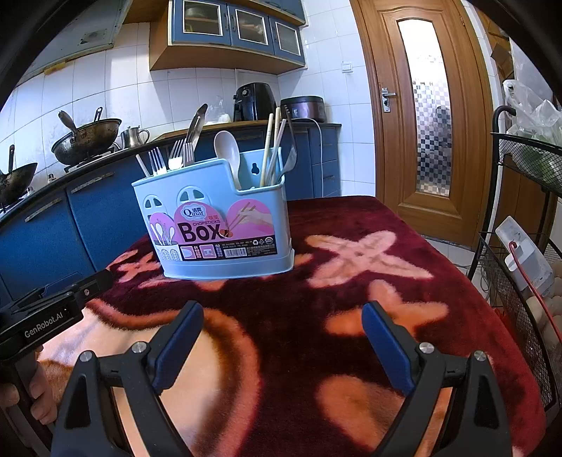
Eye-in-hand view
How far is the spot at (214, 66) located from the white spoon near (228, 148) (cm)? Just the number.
137.8
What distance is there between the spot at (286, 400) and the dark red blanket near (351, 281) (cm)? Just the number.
13.6
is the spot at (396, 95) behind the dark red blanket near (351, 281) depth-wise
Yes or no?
yes
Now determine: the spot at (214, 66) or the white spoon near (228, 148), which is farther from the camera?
spot at (214, 66)
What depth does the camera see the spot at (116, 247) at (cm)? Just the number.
54.5
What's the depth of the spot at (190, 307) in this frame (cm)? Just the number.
10.0
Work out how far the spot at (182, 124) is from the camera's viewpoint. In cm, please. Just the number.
104.1
